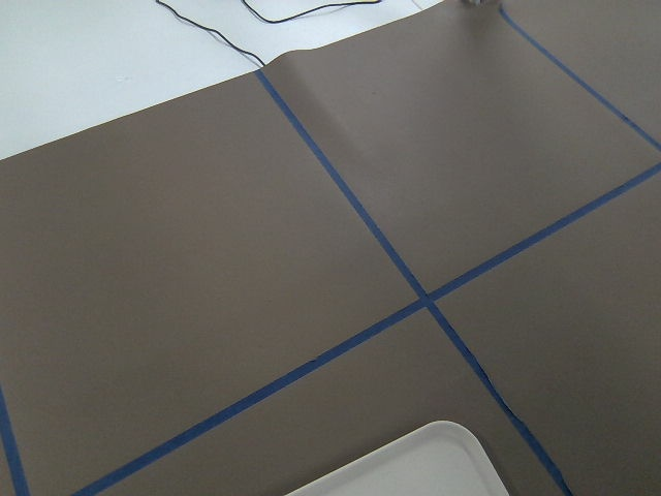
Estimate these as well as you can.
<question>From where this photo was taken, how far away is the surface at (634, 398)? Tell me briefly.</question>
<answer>Depth: 18 in.</answer>
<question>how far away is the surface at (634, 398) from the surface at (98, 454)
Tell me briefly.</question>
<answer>Around 20 in.</answer>
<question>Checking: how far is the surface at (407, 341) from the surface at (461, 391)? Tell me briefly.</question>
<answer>About 3 in.</answer>
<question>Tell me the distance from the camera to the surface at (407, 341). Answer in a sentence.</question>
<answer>It's 19 in away.</answer>
